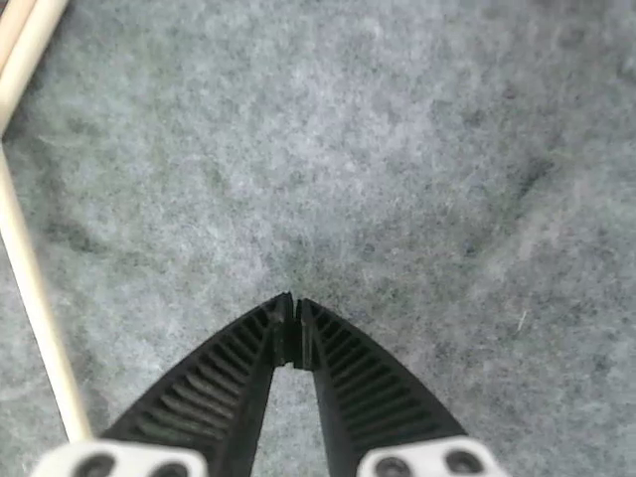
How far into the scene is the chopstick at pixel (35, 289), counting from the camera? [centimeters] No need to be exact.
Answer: 12
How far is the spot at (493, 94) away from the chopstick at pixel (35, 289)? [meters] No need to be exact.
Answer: 0.13
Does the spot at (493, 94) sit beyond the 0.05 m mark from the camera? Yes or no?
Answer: yes
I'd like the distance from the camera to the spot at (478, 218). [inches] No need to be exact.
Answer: 5
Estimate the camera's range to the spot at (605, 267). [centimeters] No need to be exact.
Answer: 13
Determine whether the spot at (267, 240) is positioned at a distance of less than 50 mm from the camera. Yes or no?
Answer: no
